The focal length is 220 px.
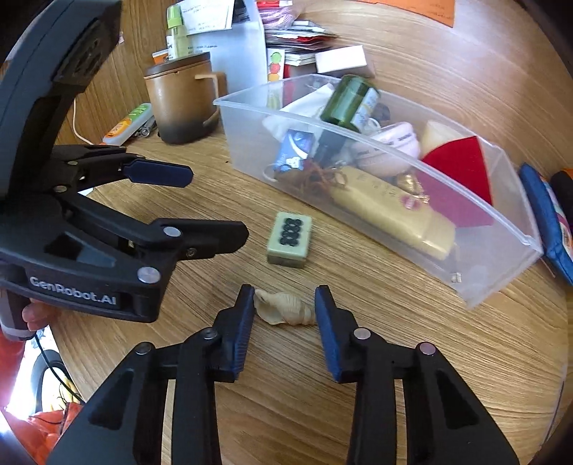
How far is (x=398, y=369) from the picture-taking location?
0.197ft

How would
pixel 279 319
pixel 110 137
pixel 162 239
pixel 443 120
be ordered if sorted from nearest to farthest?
pixel 162 239 < pixel 279 319 < pixel 443 120 < pixel 110 137

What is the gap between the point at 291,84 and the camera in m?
0.208

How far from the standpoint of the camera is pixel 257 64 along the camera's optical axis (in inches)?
9.09

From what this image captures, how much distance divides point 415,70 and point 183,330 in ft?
1.378

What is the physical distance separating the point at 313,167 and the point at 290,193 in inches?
1.62

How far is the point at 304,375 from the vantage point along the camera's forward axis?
0.331 ft

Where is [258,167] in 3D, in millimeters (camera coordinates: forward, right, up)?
(185, -22, 60)

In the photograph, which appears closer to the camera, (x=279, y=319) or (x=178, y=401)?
(x=178, y=401)

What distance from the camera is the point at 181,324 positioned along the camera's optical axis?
4.58 inches

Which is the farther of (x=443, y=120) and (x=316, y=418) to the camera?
(x=443, y=120)

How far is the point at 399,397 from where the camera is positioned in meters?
0.088

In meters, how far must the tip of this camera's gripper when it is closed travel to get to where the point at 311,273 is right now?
0.024

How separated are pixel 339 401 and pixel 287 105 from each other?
252 millimetres

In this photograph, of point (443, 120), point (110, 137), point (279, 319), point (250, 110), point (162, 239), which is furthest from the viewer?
point (110, 137)

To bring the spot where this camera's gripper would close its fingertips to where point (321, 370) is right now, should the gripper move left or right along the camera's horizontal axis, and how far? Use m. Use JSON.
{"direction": "right", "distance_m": 0.019}

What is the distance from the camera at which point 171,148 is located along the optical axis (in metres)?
0.246

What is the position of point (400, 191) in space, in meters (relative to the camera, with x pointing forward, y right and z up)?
(0.112, 0.067, 0.026)

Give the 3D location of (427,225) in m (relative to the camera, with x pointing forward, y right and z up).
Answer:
(0.113, 0.087, 0.007)

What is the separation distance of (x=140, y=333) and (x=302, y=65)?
1.134ft

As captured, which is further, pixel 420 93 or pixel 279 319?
pixel 420 93

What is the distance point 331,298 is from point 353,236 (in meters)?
0.070

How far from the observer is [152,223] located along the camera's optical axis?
0.078 meters

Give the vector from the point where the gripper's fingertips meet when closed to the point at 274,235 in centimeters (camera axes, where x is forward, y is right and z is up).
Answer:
(1.1, -0.7, 3.8)

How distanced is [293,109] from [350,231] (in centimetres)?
13.9

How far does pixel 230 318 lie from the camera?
3.44 inches

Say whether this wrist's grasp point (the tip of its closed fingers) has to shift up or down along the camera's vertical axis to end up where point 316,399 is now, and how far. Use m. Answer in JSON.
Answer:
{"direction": "down", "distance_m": 0.049}
